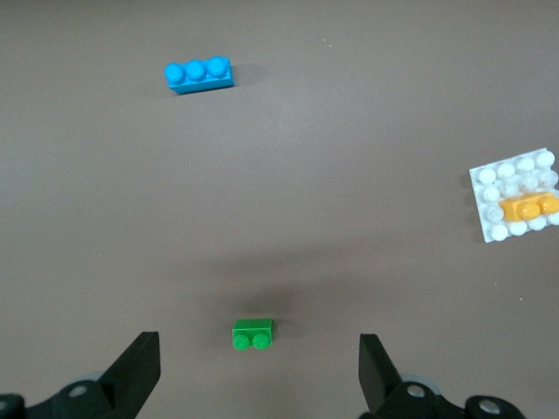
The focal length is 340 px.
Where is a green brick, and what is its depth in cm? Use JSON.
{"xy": [253, 334], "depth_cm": 54.5}
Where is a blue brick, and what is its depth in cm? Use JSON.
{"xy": [198, 75], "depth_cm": 49.5}
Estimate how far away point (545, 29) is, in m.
0.529
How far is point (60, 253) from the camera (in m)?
0.574
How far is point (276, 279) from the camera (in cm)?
57.6
